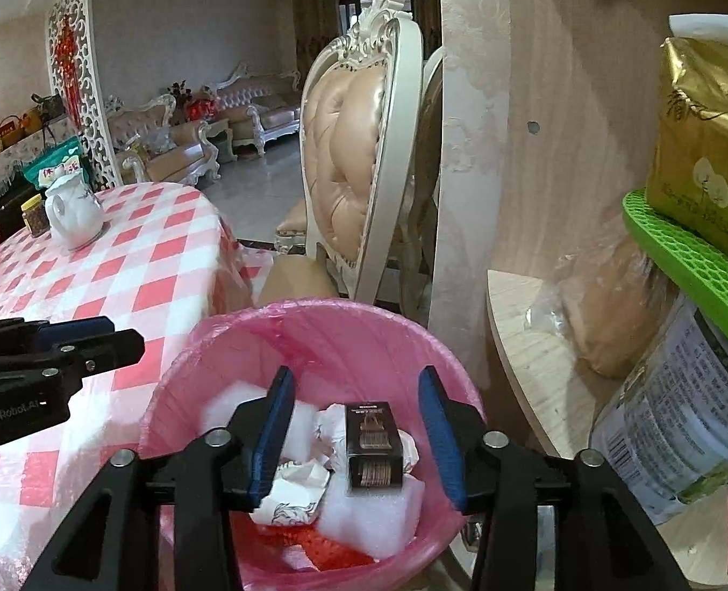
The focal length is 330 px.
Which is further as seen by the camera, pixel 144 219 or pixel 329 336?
pixel 144 219

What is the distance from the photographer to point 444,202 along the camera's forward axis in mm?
302

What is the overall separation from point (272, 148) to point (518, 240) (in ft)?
14.652

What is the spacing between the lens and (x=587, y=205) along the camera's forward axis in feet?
0.713

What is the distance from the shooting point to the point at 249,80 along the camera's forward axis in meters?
3.909

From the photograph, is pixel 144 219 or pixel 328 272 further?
pixel 328 272

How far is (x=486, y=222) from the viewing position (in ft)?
0.965

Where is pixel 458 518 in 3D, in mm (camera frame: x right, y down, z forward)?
(50, 117, 140)

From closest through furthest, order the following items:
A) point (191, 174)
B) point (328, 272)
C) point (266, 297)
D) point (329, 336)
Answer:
point (329, 336)
point (266, 297)
point (328, 272)
point (191, 174)

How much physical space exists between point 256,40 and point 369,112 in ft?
17.348

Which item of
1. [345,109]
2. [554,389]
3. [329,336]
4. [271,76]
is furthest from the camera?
[271,76]

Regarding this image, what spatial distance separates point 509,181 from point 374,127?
0.775 feet

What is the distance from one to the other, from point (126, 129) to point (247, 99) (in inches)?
77.96

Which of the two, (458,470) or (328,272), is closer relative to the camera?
(458,470)

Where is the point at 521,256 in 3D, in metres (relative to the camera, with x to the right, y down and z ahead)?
(0.141, -0.035, 0.271)

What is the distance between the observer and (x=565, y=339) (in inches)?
8.57

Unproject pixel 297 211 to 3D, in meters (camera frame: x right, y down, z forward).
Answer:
(-0.248, -0.311, 1.189)

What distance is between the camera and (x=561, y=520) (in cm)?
5.3

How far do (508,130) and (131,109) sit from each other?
3.765 m

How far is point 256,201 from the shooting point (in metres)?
2.581

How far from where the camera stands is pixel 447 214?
0.308 metres

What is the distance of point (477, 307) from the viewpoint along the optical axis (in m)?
0.356

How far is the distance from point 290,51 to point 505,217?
598.5 centimetres
